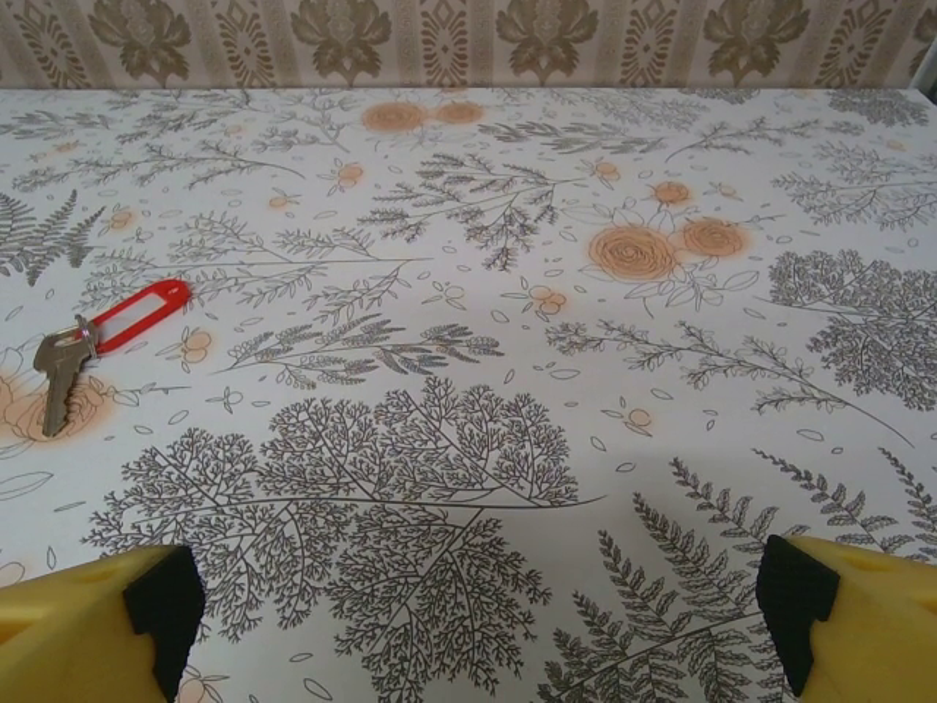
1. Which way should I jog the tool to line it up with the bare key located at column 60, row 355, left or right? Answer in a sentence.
The side of the gripper that the bare key located at column 60, row 355 is on is the left.
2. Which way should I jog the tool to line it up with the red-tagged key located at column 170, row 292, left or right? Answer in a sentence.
The side of the gripper that the red-tagged key located at column 170, row 292 is on is the left.
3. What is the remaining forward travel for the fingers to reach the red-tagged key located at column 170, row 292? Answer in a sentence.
For the fingertips to be even with the red-tagged key located at column 170, row 292, the arm must advance 16.7 centimetres.
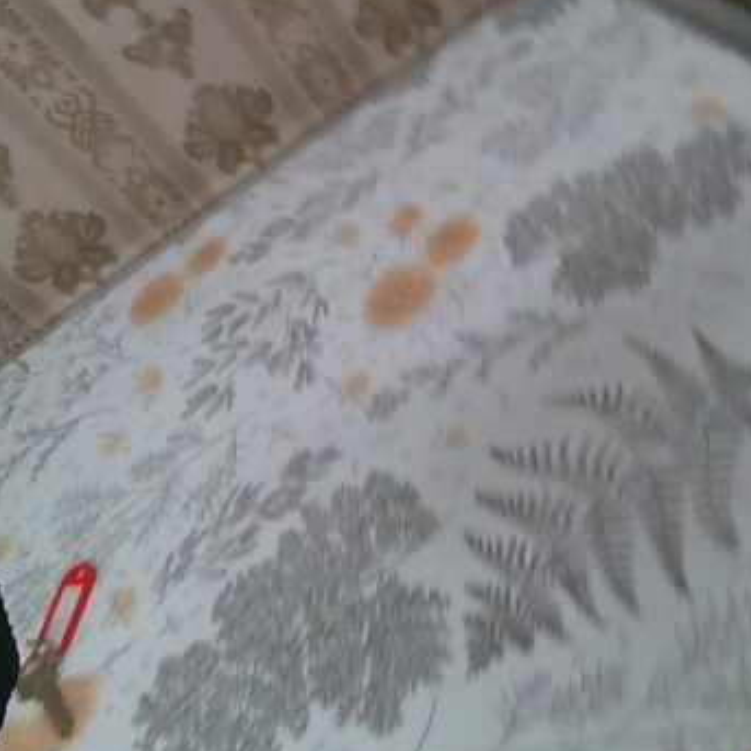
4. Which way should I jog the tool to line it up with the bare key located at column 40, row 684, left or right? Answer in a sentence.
The side of the gripper that the bare key located at column 40, row 684 is on is the left.
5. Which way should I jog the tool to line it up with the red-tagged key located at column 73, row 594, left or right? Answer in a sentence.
The side of the gripper that the red-tagged key located at column 73, row 594 is on is the left.
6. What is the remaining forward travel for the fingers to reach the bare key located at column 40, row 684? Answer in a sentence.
For the fingertips to be even with the bare key located at column 40, row 684, the arm must advance 20.6 centimetres.
